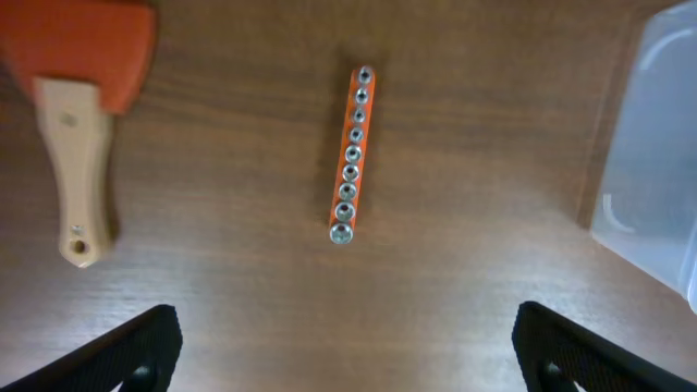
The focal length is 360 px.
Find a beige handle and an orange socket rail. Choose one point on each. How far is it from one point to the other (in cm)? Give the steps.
Beige handle: pixel (73, 120), depth ≈ 22.6 cm
Orange socket rail: pixel (362, 90), depth ≈ 22.5 cm
Offset across the image ≈ 18.7 cm
Depth offset = 22.6 − 22.5 = 0.1 cm
Total distance = √(offset across the image² + depth offset²) = √(18.7² + 0.1²) = 18.7 cm
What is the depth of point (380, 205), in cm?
26.4
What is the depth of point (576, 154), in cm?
25.9
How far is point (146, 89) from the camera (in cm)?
23.9
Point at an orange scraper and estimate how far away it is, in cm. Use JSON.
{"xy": [76, 43], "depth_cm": 22.2}
